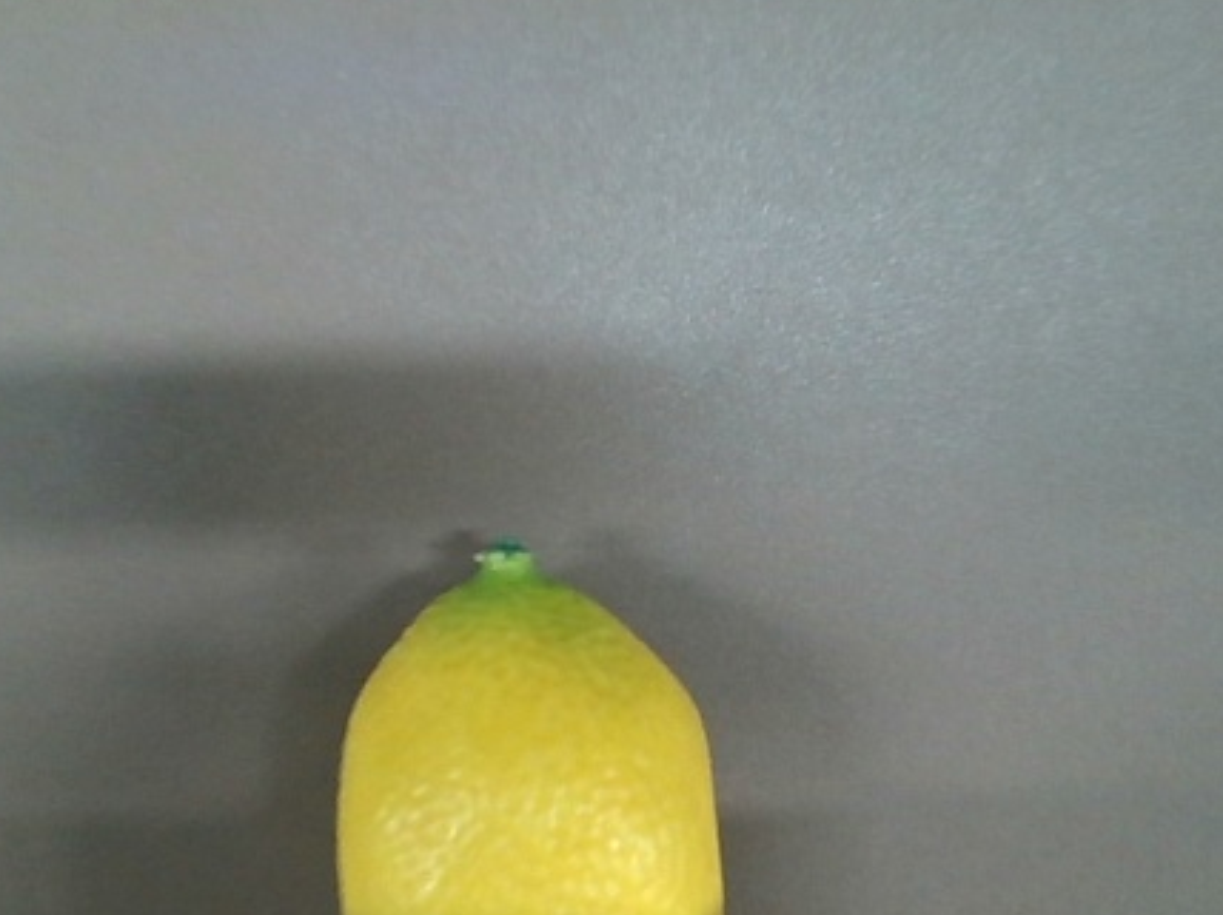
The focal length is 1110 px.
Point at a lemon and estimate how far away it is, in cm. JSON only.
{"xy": [528, 867], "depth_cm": 14.6}
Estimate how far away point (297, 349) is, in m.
0.190
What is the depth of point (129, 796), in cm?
20.8
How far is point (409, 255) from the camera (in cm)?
18.6
